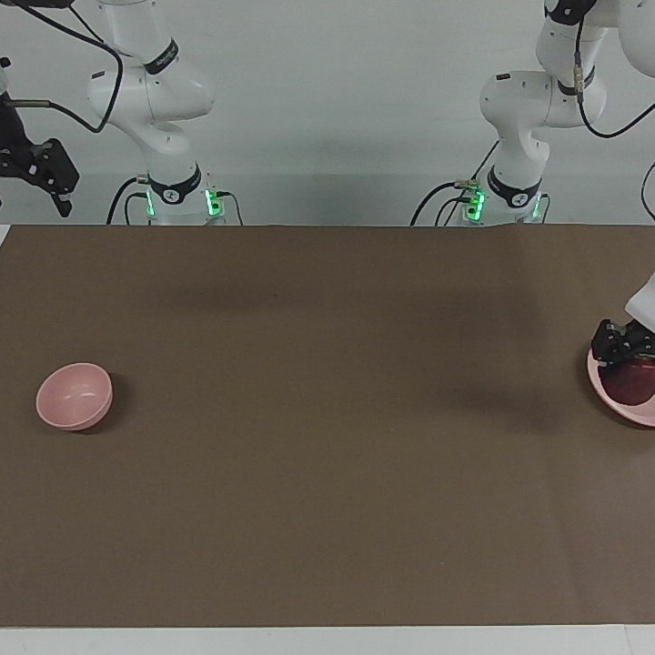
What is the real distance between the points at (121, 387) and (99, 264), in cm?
31.8
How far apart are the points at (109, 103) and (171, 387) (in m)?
0.58
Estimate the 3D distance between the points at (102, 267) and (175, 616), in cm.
70.6
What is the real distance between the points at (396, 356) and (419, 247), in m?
0.29
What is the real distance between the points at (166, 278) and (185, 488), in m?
0.45
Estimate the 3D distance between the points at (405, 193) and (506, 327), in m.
1.04
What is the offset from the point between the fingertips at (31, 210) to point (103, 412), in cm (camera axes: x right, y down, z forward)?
-0.1, 29.1, 22.5
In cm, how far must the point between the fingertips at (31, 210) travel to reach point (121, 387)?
37.9
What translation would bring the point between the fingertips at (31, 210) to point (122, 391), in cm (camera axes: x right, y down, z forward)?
1.2, 26.2, 27.5
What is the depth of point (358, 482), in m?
0.90
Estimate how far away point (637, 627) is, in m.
0.78
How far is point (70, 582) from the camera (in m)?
0.81
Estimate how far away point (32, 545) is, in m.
0.84
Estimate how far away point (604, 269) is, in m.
1.17
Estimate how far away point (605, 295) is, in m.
1.13
